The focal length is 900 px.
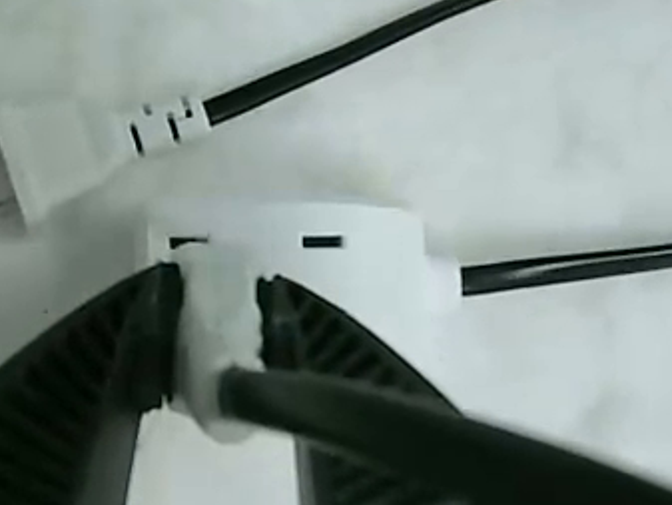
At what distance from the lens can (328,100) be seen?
0.577 feet

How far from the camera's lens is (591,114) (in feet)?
0.604

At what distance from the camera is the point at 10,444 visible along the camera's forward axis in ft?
0.314

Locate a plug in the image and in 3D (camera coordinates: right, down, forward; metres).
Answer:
(204,362), at (-0.017, 0.014, 0.119)

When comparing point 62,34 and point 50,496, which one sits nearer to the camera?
point 50,496

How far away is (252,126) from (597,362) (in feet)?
0.257

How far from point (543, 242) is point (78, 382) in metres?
0.101

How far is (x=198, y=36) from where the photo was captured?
0.174 metres

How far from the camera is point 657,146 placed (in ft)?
0.607

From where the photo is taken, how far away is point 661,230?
18.2 centimetres

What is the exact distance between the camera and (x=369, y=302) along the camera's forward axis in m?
0.151

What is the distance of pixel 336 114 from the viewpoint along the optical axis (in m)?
0.175

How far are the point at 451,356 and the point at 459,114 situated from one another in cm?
4.7

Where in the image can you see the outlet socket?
[290,242]

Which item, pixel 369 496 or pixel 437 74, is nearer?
pixel 369 496

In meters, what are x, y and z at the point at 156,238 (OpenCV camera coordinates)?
(-0.032, -0.002, 0.157)

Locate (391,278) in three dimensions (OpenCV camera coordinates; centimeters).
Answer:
(0.9, 0.4, 15.3)

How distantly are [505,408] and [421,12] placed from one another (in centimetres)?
7.8

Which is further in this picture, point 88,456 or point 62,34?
point 62,34
